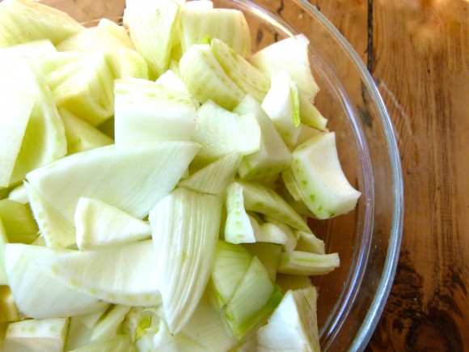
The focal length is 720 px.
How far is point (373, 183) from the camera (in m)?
0.337
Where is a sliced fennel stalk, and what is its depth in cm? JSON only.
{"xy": [184, 249], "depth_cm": 26.0}
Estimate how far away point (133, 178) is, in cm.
26.8
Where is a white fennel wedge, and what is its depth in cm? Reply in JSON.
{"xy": [115, 176], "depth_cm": 26.7}
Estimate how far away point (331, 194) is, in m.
0.293
